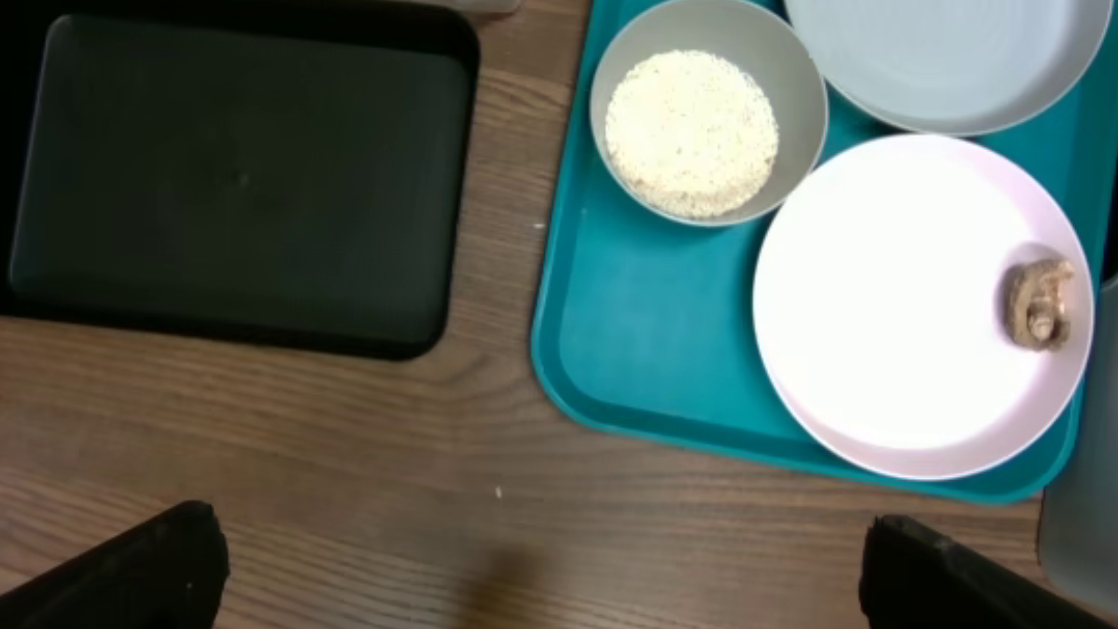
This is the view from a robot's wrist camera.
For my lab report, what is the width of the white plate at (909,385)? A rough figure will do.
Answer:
Roughly 7in.
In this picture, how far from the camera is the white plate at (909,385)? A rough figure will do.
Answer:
Roughly 15in.
